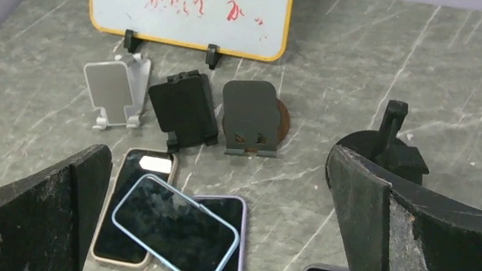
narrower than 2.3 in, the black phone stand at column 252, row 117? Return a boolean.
false
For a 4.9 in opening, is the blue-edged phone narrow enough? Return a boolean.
true
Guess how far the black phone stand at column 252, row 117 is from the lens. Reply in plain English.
From the look of it, the black phone stand at column 252, row 117 is 19.1 in from the camera.
